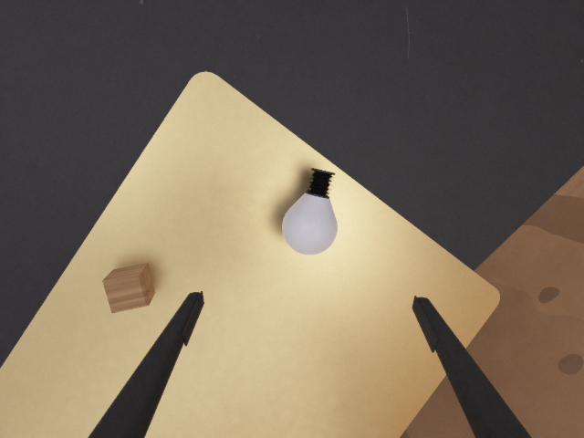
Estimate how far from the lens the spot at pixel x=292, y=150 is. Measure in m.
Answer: About 0.223 m
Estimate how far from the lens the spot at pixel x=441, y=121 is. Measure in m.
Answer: About 0.241 m
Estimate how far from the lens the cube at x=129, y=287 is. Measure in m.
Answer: About 0.198 m
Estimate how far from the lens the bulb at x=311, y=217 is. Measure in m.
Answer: About 0.199 m
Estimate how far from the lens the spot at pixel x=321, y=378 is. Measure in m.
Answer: About 0.263 m
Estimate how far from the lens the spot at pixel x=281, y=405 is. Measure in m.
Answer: About 0.261 m
